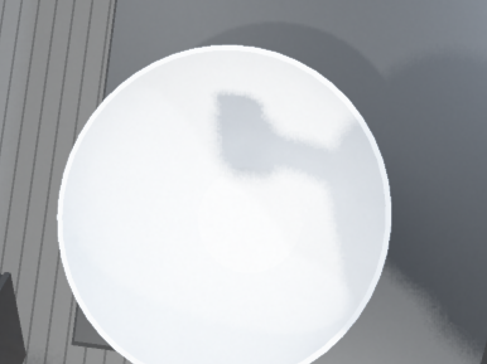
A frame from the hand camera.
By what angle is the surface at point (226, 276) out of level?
Roughly 45 degrees
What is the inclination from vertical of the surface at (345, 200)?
Roughly 37 degrees
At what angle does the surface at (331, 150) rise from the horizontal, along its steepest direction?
Roughly 56 degrees
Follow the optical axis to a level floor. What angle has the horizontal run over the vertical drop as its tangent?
Roughly 14 degrees
